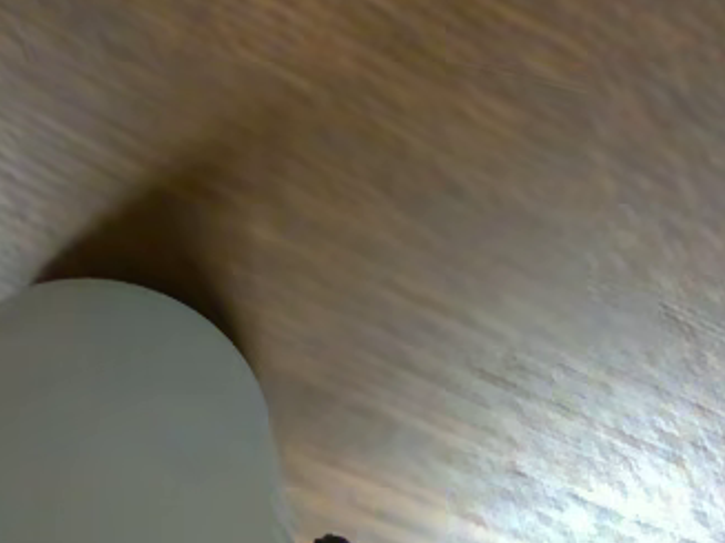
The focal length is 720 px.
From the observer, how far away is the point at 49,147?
4.29 inches

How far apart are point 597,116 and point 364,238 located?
0.038m

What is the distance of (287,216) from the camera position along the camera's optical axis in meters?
0.114

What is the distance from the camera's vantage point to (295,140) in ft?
0.356

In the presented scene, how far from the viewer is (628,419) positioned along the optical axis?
0.129 metres

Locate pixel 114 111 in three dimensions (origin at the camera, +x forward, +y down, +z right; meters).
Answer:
(0.107, -0.024, -0.037)

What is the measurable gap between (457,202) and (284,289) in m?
0.031

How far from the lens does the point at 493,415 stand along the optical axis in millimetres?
129

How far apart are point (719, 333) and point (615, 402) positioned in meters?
0.020

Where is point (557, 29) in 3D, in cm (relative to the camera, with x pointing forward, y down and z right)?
(10.2, -3.2, 2.6)

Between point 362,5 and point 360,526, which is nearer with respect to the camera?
point 362,5

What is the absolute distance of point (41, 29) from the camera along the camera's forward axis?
0.334 ft

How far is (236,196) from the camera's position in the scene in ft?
0.369

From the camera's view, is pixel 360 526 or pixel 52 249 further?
pixel 360 526

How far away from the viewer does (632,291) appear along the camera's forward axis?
11.9 centimetres

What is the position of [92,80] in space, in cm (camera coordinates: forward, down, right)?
(10.5, -2.8, -4.0)

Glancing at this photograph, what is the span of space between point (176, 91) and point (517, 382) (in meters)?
0.074

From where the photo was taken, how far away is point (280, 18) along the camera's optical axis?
101 mm

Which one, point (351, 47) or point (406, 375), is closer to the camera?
point (351, 47)

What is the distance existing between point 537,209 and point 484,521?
0.065m
